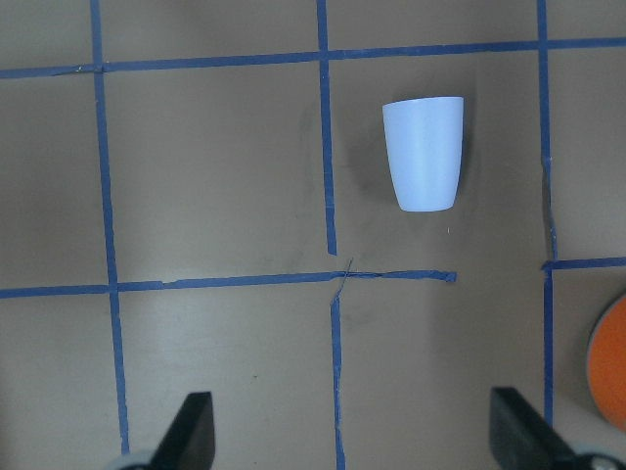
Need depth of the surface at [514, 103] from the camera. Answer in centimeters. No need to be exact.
Approximately 49 cm
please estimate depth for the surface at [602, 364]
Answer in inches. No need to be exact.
Approximately 19 in
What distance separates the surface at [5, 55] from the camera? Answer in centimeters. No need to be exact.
Approximately 48 cm
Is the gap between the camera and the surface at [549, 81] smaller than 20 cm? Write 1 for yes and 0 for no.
0
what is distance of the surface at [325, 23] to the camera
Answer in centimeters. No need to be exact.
Approximately 49 cm
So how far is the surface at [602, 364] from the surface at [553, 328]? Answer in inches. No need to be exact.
Approximately 2 in
